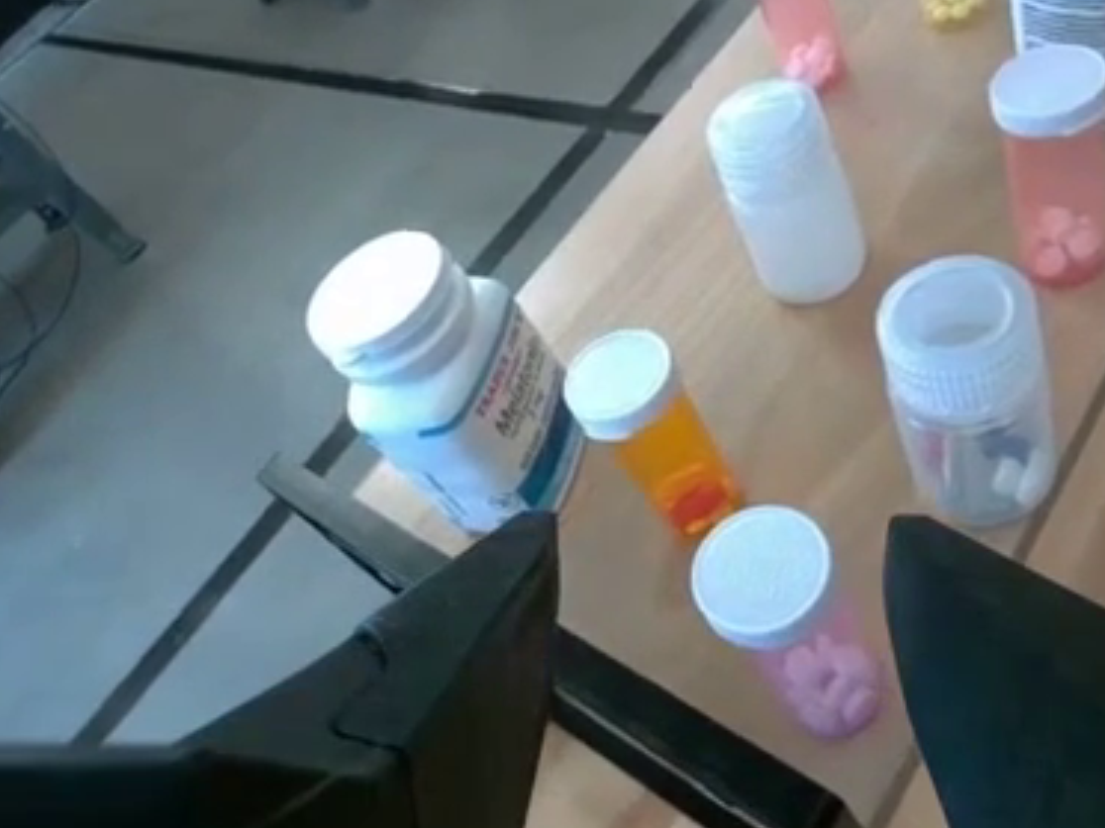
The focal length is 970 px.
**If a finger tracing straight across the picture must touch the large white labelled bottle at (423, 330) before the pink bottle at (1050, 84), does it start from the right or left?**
Left.

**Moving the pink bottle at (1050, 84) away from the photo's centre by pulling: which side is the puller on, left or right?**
Right.

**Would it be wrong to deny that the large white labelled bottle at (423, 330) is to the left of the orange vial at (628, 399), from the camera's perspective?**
Yes.

